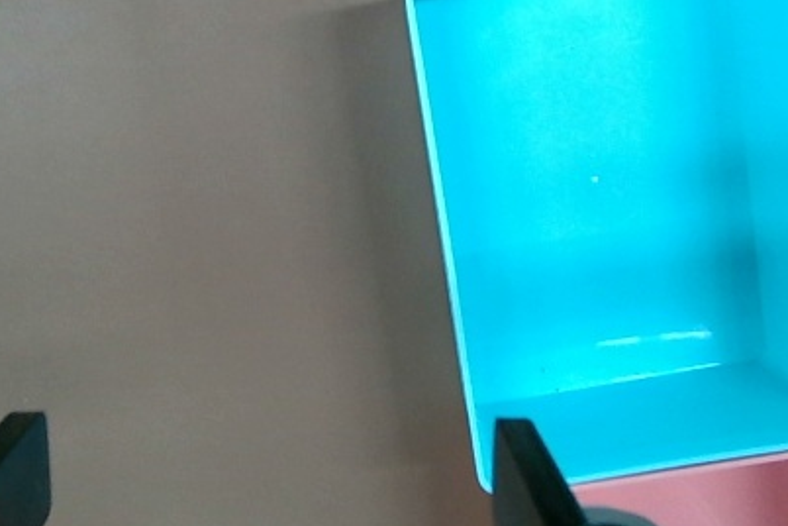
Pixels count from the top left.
**Question:** From where this photo was taken, how far away is the blue bin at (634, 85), in meters?
**Answer:** 0.524 metres

**Question:** Operator question: how far should I jog the arm left/right and up/down to center on the blue bin, in meters?
**Answer:** 0.226 metres right; 0.068 metres up

